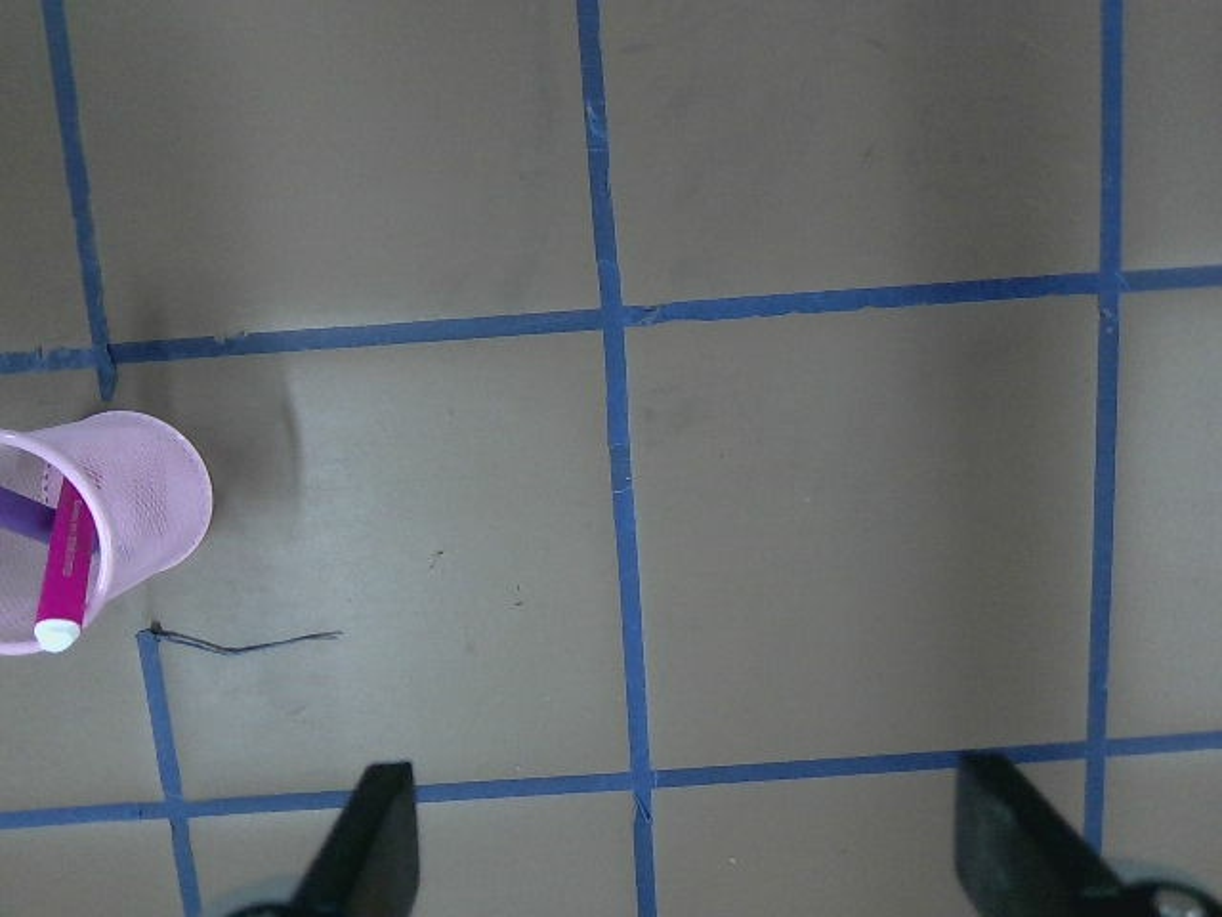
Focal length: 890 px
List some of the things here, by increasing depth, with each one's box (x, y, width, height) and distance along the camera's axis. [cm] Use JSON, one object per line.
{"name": "magenta marker", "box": [34, 478, 61, 175], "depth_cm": 33.4}
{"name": "pink mesh pen holder", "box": [0, 411, 212, 244], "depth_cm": 37.5}
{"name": "purple marker", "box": [0, 487, 55, 56], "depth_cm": 38.0}

